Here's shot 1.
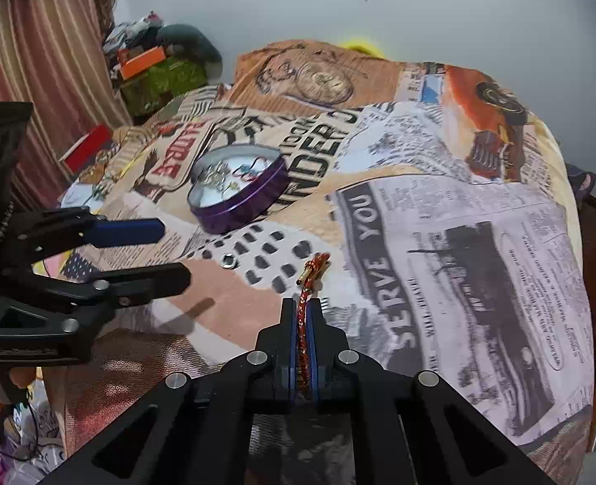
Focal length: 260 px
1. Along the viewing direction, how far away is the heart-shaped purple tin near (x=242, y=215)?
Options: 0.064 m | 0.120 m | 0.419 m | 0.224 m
0.224 m
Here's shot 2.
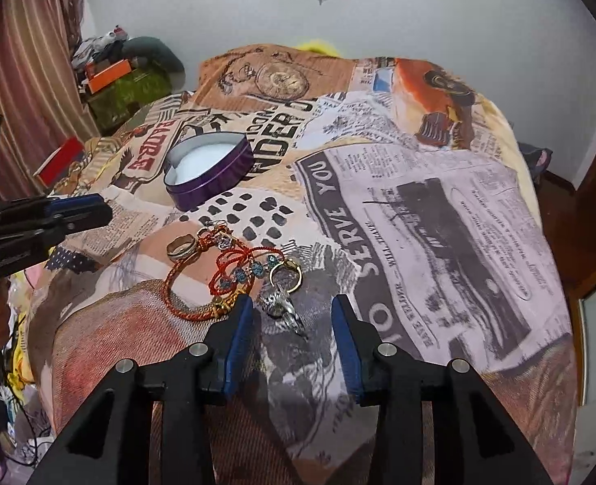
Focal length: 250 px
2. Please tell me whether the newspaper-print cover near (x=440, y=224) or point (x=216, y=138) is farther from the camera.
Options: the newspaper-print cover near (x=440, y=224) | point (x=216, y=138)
point (x=216, y=138)
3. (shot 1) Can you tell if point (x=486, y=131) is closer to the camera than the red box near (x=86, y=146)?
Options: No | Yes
Yes
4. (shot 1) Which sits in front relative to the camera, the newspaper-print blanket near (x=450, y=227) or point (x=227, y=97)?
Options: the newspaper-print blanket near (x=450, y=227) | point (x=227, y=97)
the newspaper-print blanket near (x=450, y=227)
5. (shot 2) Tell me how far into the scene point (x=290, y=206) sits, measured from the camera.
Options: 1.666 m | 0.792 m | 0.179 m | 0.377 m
0.179 m
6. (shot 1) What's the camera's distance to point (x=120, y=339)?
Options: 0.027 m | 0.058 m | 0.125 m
0.125 m
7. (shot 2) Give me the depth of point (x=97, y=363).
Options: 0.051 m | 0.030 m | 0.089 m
0.089 m
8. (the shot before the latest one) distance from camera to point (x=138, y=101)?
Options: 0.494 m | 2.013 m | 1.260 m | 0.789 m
1.260 m
